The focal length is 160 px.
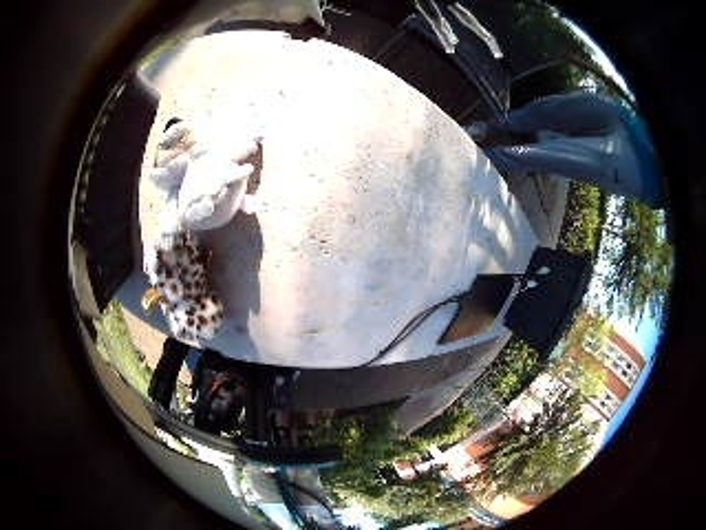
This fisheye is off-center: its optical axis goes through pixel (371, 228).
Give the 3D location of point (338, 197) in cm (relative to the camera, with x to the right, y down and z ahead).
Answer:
(-4.0, -6.4, 22.1)

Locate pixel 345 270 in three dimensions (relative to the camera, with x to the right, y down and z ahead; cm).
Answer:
(-3.5, 4.1, 25.6)

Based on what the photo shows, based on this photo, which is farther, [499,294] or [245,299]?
[499,294]

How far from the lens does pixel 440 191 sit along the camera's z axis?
27.9 cm

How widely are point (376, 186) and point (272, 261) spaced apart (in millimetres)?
182

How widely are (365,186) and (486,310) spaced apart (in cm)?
57.7

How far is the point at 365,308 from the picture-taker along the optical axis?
29.4 cm

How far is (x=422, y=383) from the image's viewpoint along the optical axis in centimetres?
160.4

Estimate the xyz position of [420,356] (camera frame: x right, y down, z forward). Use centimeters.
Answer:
(16.4, 35.0, 44.6)

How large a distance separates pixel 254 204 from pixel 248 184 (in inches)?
1.06

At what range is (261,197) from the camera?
0.184 meters

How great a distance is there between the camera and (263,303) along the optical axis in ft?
0.741

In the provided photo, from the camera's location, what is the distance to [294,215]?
20.7cm

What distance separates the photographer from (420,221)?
0.280 meters

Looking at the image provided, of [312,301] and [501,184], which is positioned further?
[501,184]

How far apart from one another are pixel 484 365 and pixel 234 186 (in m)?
4.513

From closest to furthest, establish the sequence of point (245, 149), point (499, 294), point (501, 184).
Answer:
point (245, 149)
point (501, 184)
point (499, 294)

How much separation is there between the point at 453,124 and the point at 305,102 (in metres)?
0.264

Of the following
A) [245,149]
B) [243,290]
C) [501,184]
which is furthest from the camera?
[501,184]

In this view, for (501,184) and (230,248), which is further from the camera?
(501,184)

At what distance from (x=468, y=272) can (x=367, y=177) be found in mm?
341

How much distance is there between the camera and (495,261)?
1.389 ft

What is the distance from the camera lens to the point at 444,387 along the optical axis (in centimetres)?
204.6
